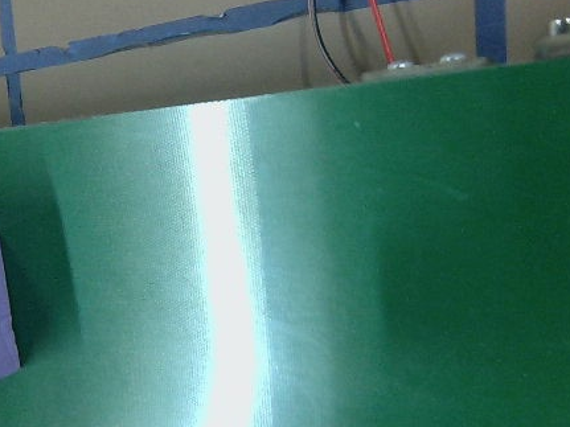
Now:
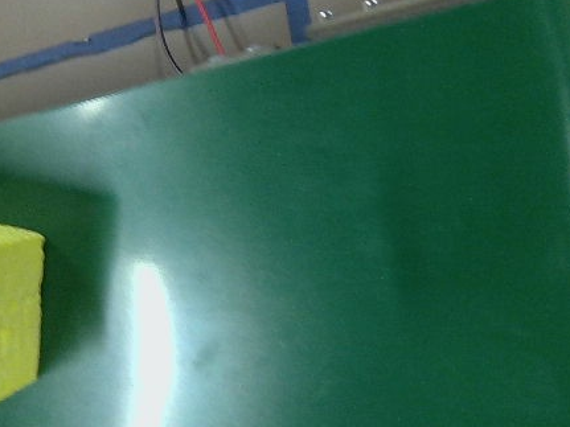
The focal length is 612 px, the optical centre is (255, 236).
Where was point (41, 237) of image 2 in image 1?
moved
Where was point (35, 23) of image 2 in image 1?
out of view
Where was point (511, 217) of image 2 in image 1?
out of view
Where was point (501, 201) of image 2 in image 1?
out of view
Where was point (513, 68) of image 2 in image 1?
out of view
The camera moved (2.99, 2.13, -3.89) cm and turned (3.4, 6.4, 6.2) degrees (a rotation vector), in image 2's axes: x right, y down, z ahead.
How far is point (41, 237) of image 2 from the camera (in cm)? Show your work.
Match in image 1: it moved, so can't triangulate
Depth ≈ 23.6 cm
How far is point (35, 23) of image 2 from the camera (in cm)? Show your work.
Match in image 1: out of view, so can't triangulate
Depth ≈ 30.5 cm
